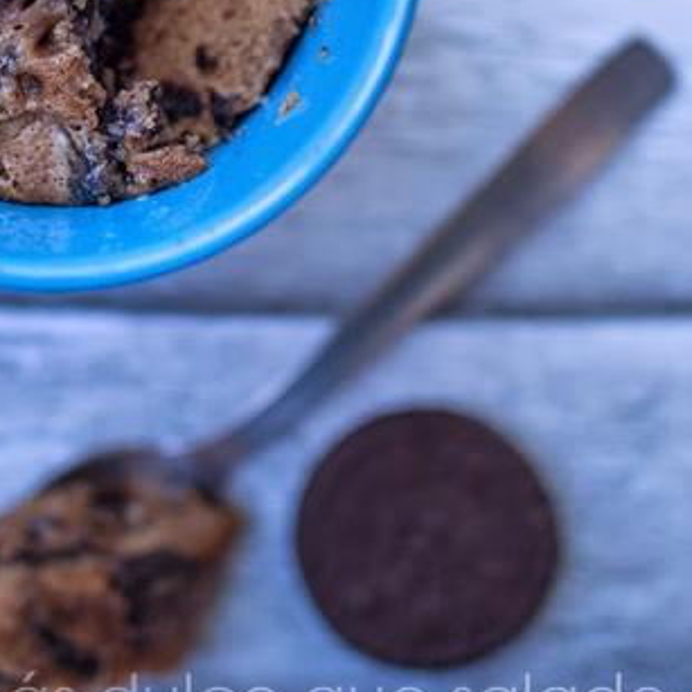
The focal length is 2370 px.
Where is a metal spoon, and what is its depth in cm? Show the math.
Pixel: (431, 264)
Endpoints: (52, 481), (670, 71)
Size in pixels = √((670 - 52)² + (481 - 71)²) = 742 px
True size ≈ 12.0 cm
Distance = focal length · true size / size in pixels = 2370 · 12.0 / 742 = 38.3 cm
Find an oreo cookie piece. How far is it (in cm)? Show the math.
Pixel: (427, 539)
Endpoints: (316, 469), (535, 609)
Size in pixels = √((535 - 316)² + (609 - 469)²) = 260 px
True size ≈ 4.3 cm
Distance = focal length · true size / size in pixels = 2370 · 4.3 / 260 = 39.2 cm
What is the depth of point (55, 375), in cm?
38.6
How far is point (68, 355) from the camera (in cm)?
38.6
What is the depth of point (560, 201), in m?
0.385
